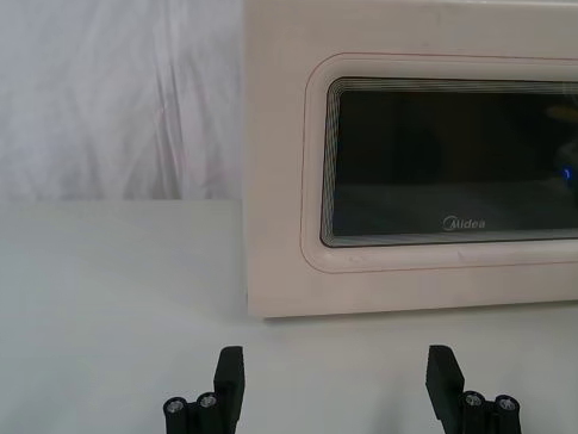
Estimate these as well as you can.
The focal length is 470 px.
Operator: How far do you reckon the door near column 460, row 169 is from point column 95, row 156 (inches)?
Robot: Around 20.4 in.
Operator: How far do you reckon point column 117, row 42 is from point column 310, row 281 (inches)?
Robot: Around 17.6 in.
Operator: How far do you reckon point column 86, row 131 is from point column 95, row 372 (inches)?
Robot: Around 16.2 in.
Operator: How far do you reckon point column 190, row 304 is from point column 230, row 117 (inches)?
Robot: Around 12.9 in.
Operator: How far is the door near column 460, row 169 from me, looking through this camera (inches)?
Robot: Around 13.5 in.
